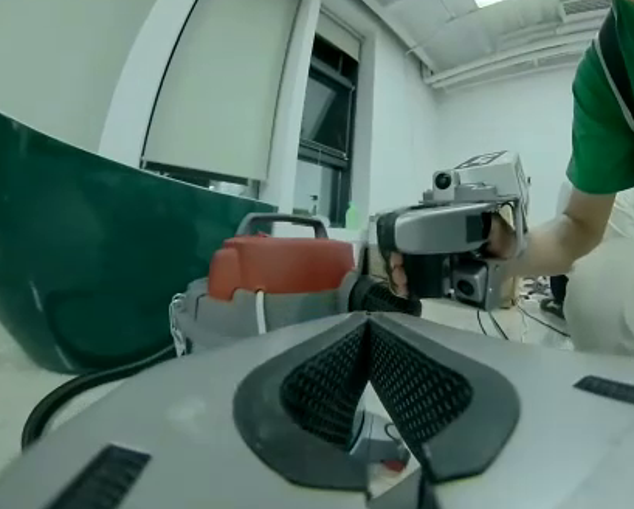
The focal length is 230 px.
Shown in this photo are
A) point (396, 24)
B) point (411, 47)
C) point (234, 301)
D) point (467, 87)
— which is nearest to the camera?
point (234, 301)

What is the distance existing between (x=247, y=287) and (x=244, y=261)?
0.03 metres

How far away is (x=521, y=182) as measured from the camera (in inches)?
6.13

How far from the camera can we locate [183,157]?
119.7 cm

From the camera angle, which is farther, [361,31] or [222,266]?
[361,31]

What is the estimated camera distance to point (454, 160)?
2473 millimetres

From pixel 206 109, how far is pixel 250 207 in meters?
0.95

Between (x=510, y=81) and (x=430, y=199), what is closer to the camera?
(x=430, y=199)

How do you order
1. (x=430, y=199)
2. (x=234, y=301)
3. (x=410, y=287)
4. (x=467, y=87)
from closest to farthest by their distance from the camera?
(x=410, y=287) → (x=430, y=199) → (x=234, y=301) → (x=467, y=87)

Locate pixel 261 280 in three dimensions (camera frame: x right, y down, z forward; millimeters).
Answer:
(-61, 29, 266)

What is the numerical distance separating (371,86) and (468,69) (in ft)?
4.54

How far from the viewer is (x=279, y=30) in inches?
51.44

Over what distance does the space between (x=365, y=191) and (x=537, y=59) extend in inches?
104.68

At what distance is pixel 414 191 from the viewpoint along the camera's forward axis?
2.29m

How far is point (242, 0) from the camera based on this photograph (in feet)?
3.55

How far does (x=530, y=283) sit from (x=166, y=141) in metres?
2.57

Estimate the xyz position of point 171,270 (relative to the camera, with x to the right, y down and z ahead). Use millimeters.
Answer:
(-384, 55, 605)

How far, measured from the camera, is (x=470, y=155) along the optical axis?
231.8 centimetres

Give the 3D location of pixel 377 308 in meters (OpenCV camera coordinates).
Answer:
(0.064, 0.060, 0.256)

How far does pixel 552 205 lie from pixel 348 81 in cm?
257.2

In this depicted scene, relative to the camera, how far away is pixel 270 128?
1461mm

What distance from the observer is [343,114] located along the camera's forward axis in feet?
6.39

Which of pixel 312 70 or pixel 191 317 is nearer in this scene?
pixel 191 317
